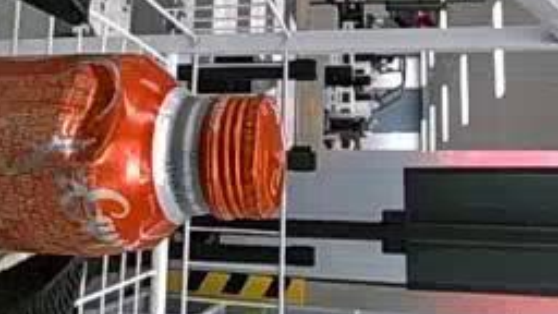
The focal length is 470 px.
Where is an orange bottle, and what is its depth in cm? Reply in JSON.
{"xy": [59, 155], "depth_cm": 12.7}
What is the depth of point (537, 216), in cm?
118.5
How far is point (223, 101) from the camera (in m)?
0.138
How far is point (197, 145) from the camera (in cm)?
13.2
